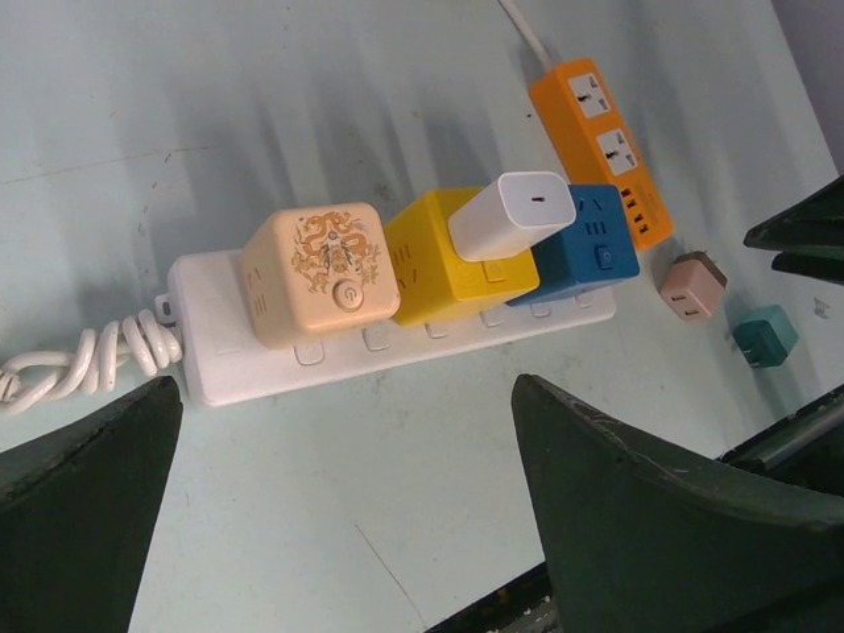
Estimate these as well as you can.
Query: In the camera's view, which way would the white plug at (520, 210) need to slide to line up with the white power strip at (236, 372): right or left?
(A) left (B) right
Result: (A)
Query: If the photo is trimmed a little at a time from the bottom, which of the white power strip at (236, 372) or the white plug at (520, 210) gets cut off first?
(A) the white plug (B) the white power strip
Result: (B)
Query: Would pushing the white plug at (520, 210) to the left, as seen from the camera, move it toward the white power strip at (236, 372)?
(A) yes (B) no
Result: (A)
